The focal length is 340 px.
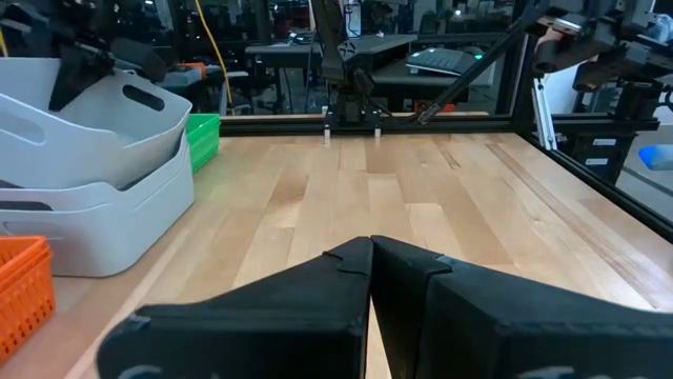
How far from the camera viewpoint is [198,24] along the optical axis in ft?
8.491

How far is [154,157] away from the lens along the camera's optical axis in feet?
1.260

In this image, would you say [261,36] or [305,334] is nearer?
[305,334]

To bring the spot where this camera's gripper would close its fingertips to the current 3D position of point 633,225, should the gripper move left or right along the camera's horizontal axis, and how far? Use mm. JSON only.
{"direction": "right", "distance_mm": 347}

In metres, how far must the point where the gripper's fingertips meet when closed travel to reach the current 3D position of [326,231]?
0.308

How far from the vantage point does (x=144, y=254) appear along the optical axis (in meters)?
0.379

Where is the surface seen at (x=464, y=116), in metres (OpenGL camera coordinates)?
(0.284, 0.172, -0.774)

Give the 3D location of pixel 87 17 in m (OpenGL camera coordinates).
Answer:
(-0.282, 0.195, -0.377)

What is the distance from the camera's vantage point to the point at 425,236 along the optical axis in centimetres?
40.0

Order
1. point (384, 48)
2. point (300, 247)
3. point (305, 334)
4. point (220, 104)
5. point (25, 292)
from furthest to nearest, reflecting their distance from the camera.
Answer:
point (220, 104)
point (384, 48)
point (300, 247)
point (25, 292)
point (305, 334)

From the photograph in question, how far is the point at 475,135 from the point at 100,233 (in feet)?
2.199

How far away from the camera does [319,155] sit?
636 mm

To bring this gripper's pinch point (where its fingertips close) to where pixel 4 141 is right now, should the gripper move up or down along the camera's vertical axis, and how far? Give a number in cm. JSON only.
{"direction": "up", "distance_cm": 6.0}

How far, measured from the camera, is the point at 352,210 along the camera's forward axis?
0.459 metres

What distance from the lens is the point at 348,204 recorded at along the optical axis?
18.56 inches

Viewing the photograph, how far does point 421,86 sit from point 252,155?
1.745 feet

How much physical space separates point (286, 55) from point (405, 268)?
3.562 feet

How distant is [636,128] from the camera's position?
0.700 meters

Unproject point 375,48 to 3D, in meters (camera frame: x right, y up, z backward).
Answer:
(0.110, 0.434, -1.032)

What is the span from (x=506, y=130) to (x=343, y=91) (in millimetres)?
360

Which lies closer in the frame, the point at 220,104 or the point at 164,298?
the point at 164,298

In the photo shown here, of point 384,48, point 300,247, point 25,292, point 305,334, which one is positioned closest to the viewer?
point 305,334

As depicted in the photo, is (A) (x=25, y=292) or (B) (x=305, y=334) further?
(A) (x=25, y=292)

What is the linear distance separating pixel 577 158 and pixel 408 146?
37.4 centimetres

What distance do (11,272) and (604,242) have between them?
0.566 metres

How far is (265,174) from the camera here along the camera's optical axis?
0.567m

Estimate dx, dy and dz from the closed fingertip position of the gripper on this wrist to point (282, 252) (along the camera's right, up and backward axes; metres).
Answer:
(-0.073, -0.047, -0.268)
